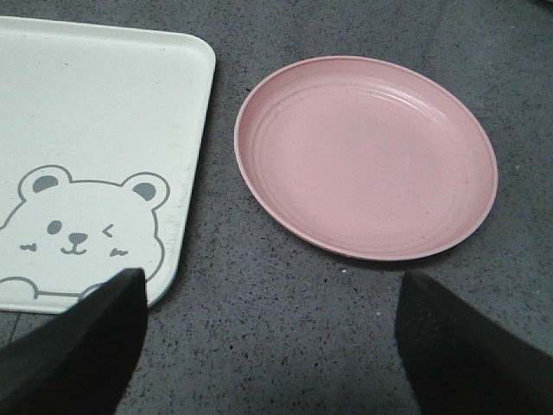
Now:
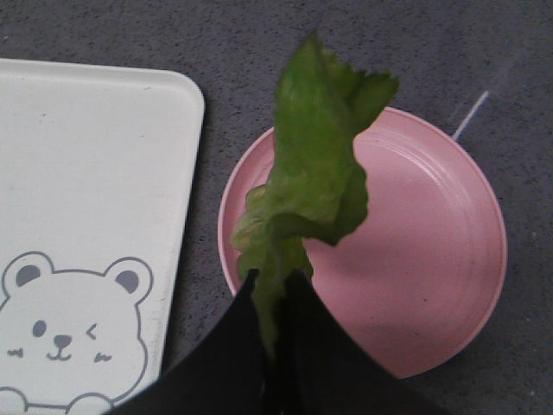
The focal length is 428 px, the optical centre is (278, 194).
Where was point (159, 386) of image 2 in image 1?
on the gripper
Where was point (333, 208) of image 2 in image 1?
moved
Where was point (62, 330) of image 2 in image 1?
[78, 229]
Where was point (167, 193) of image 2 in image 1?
[182, 124]
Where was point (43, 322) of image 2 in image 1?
[58, 222]
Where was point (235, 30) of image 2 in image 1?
[240, 15]
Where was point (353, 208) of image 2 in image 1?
moved
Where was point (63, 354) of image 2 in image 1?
[78, 249]
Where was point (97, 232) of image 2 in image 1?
[114, 152]
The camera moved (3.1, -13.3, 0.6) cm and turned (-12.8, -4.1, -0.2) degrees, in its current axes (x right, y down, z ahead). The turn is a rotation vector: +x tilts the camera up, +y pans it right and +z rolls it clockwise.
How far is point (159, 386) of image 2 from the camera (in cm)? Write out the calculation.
Same point in image 1: it moves with the camera, so can't triangulate
Estimated depth: about 6.5 cm
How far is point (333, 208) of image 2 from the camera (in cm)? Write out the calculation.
Same point in image 1: it moved, so can't triangulate
Estimated depth: about 9.9 cm
